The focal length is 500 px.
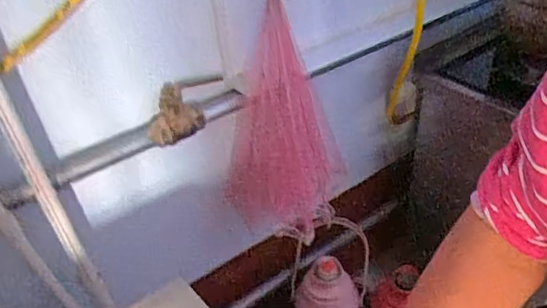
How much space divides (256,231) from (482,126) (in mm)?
586

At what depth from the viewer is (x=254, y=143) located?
3.428 feet

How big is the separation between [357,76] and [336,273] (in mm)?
455

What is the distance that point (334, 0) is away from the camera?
1120mm

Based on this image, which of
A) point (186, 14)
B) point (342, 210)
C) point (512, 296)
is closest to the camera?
point (512, 296)

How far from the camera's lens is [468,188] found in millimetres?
1299

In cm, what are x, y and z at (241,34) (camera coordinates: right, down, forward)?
(-7.1, -26.6, 115.2)

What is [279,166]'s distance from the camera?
1.119 m

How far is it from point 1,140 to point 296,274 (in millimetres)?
756

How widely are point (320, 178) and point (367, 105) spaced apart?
0.206 metres

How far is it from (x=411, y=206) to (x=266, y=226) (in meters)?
0.414

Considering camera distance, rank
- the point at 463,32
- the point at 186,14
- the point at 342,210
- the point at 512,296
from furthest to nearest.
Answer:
the point at 342,210 → the point at 463,32 → the point at 186,14 → the point at 512,296

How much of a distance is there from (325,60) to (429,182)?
0.504 m

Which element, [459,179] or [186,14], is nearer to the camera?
[186,14]

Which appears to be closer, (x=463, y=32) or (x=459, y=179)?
(x=463, y=32)

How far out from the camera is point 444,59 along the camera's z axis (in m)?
1.119

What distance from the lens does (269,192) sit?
3.723 ft

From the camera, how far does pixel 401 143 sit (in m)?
1.317

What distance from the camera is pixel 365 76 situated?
1.115 meters

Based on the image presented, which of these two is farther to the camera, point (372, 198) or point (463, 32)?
point (372, 198)

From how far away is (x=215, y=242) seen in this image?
1165 mm

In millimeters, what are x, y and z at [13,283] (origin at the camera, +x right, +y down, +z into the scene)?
(-404, 203, 808)

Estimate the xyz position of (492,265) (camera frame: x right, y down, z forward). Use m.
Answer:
(0.171, 0.087, 0.378)
